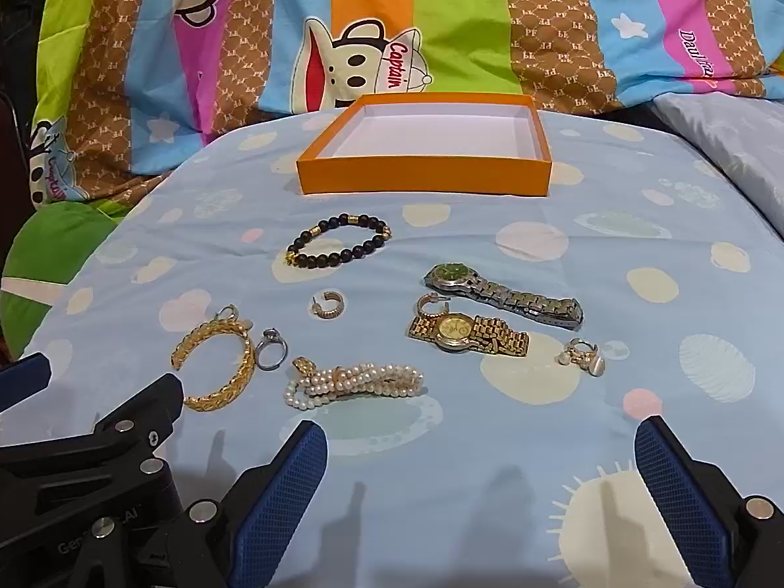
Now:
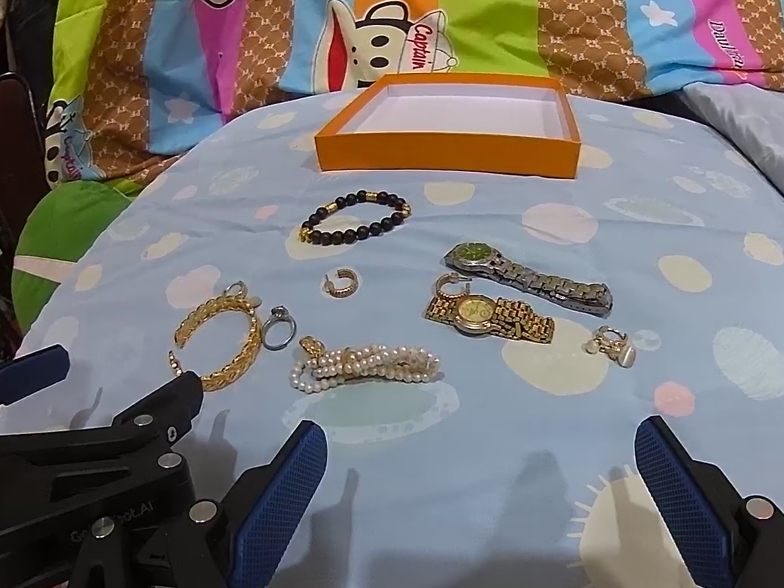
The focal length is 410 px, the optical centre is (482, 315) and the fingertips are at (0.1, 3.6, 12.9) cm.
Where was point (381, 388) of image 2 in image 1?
[370, 403]
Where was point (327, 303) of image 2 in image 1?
[316, 325]
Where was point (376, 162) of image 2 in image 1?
[356, 185]
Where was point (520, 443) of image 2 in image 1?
[500, 451]
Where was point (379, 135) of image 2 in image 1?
[358, 159]
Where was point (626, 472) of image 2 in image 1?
[599, 473]
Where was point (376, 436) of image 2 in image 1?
[368, 448]
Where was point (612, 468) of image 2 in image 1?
[589, 470]
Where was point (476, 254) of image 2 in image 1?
[454, 274]
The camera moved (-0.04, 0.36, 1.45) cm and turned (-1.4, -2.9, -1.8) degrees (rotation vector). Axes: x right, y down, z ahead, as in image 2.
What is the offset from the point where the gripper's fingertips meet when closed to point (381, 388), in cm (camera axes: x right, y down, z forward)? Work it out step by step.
Match in image 1: (370, 403)
Lens distortion: small
Corrected for the turn = (370, 403) rotated by (1.4, 2.9, 1.8) degrees = (390, 388)
Disparity in x = 390 - 381 = 9 px, too small to triangulate
Estimated depth: about 17.0 cm
Right of the camera: about -4.3 cm
Down from the camera: about 3.2 cm
From the fingertips = (right, down, depth) - fingertips = (-4.3, 3.2, 17.0) - (0.1, 3.6, 12.9) = (-4.4, -0.4, 4.1) cm
Between the fingers? no
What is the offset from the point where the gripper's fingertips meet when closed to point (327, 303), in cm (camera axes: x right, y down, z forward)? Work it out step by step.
Match in image 1: (316, 325)
Lens distortion: too large to triangulate
Estimated depth: about 20.5 cm
Right of the camera: about -8.1 cm
Down from the camera: about -0.6 cm
From the fingertips = (right, down, depth) - fingertips = (-8.1, -0.6, 20.5) - (0.1, 3.6, 12.9) = (-8.2, -4.2, 7.6) cm
Between the fingers? no
